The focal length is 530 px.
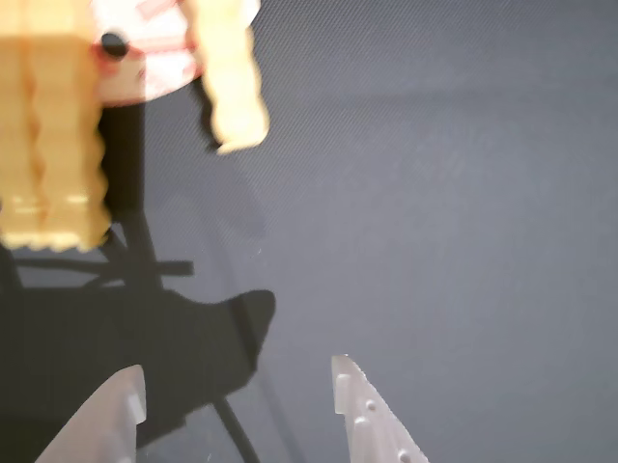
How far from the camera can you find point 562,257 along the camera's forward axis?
0.16m

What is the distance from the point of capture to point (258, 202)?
152 mm

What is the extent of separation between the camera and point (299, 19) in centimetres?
14.3

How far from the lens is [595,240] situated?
0.16m

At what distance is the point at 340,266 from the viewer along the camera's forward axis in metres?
0.16

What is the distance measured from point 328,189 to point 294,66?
0.123 ft

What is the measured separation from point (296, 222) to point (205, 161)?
3.2 cm

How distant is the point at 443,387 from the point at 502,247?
5.0cm

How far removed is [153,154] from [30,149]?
0.143 ft

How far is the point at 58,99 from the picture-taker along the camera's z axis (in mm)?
110

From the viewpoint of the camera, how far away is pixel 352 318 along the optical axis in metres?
0.16

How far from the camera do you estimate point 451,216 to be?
157 mm

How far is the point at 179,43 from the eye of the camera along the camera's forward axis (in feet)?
0.43

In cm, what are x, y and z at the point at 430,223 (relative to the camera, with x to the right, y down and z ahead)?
(2.4, -0.2, 15.7)

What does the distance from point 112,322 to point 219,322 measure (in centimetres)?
3.8

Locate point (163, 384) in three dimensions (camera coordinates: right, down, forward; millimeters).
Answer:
(-62, 52, 161)

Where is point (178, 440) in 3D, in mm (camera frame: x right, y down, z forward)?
(-60, 76, 166)
